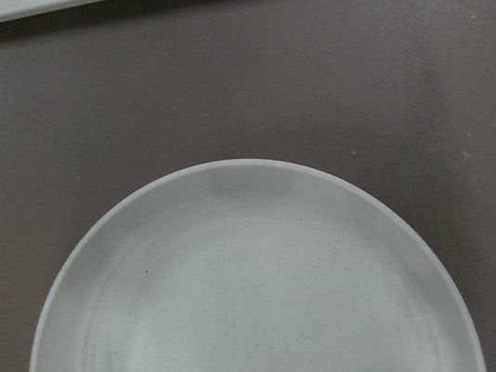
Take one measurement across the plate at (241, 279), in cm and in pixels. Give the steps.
True span: about 17.0 cm
Edges: (55, 282), (452, 282)
Span in the image = 452 - 55 = 397 px
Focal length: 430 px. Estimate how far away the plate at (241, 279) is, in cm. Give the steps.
Depth = focal length * true span / span in the image = 430 * 17.0 / 397 = 18.4 cm
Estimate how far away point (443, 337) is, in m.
0.178
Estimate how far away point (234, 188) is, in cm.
19.5
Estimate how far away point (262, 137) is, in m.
0.219
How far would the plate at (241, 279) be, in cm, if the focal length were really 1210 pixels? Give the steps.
Depth = focal length * true span / span in the image = 1210 * 17.0 / 397 = 51.8 cm
